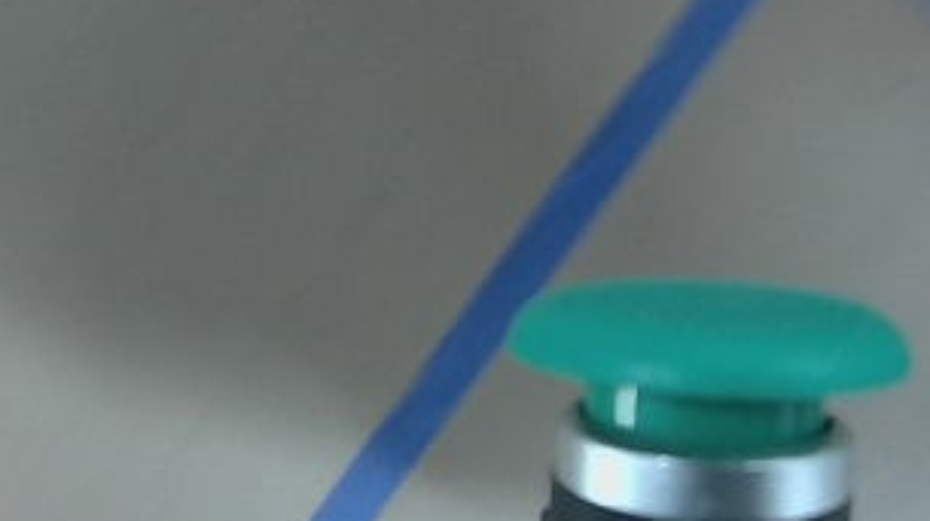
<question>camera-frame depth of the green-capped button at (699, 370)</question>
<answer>around 0.139m</answer>
